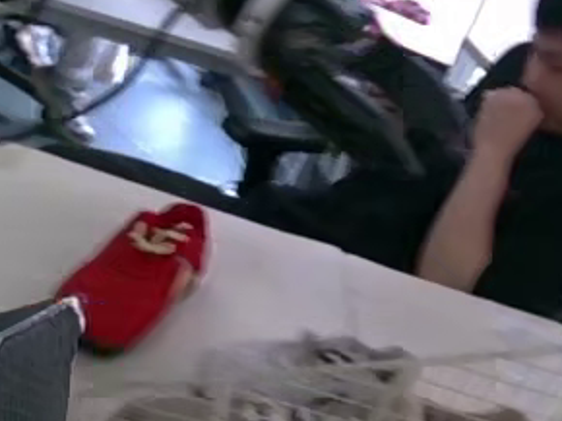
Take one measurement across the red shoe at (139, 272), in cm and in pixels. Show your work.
True size ~ 7.1 cm
Edges: (110, 239), (170, 306)
Size in pixels = sqrt((170 - 110)**2 + (306 - 239)**2) = 90 px
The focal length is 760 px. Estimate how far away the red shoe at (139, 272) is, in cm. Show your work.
Distance from the camera = focal length * true size / size in pixels = 760 * 7.1 / 90 = 60.0 cm
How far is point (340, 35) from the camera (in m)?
0.373
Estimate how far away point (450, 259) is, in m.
0.989
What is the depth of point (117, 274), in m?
0.574
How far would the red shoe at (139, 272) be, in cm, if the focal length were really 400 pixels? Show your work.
Distance from the camera = focal length * true size / size in pixels = 400 * 7.1 / 90 = 31.6 cm
